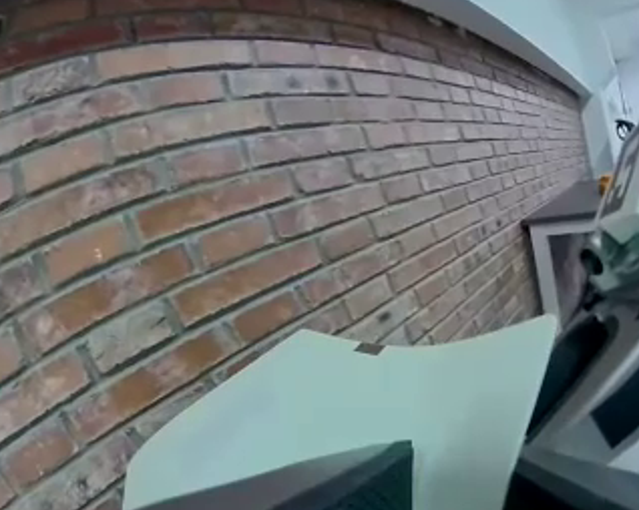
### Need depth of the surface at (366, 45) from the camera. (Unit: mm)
The depth is 636mm.

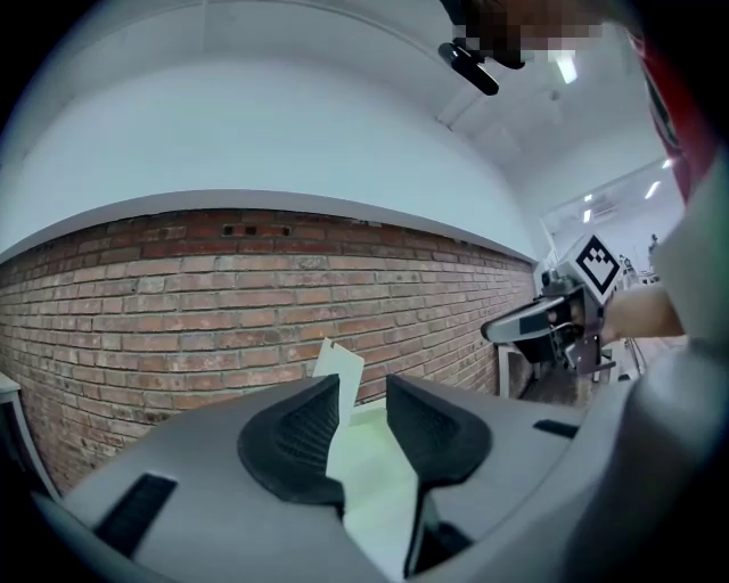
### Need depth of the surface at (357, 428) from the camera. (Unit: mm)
The depth is 395mm.

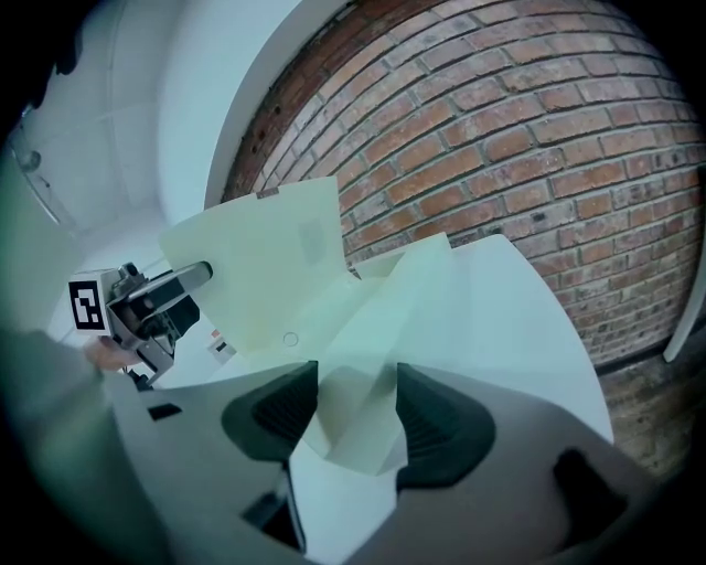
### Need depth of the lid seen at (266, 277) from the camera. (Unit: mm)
The depth is 191mm.

